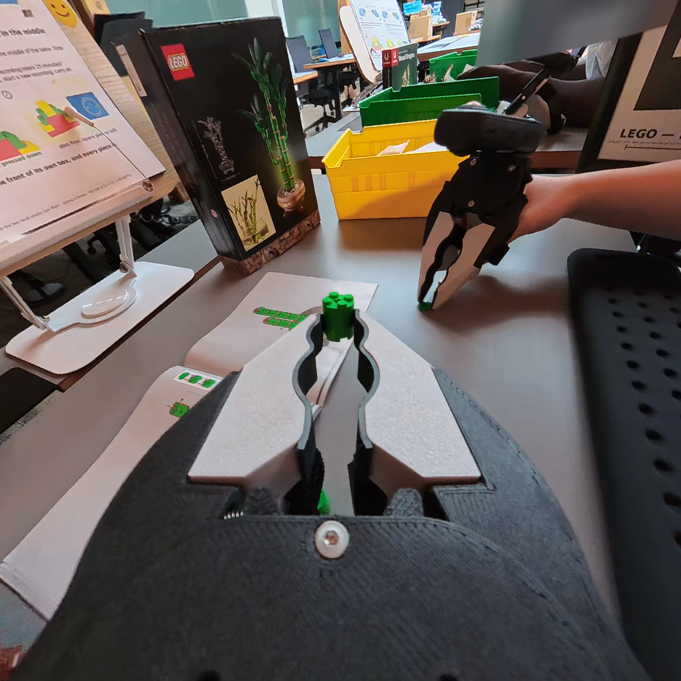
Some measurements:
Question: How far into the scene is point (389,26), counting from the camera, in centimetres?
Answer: 109.8 centimetres

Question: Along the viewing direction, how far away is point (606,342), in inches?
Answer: 9.9 inches

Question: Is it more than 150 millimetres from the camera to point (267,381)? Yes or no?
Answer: No

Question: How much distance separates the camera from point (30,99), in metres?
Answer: 0.285 metres

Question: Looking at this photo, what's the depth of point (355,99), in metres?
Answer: 1.202 metres

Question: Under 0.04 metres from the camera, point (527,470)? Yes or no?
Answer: No

